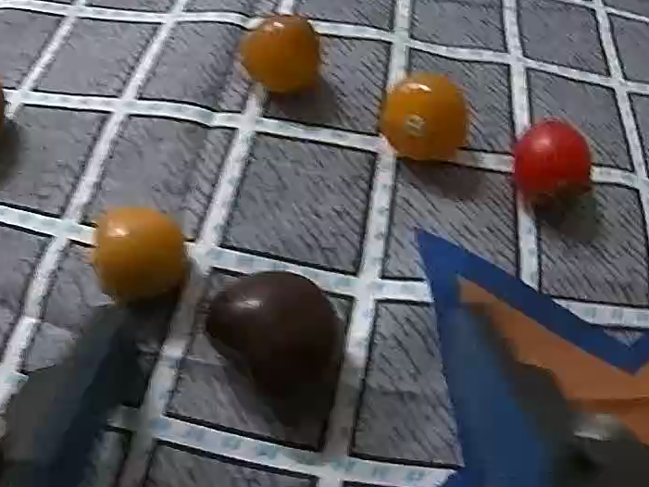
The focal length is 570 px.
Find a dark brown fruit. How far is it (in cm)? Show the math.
Pixel: (277, 325)
Edge pixels: (232, 284), (328, 373)
Span in the image = sqrt((328 - 232)^2 + (373 - 284)^2) = 131 px
Real span ≈ 2.6 cm
Distance from the camera = focal length * real span / span in the image = 570 * 2.6 / 131 = 11.3 cm
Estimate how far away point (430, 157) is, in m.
0.145
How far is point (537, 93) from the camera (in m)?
0.167
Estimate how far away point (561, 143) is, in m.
0.132
